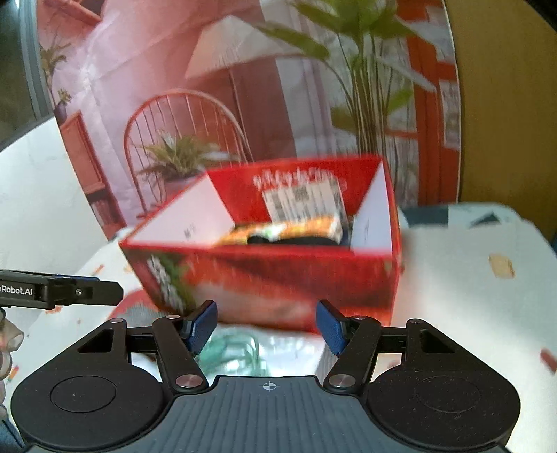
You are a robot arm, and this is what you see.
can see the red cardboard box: YES
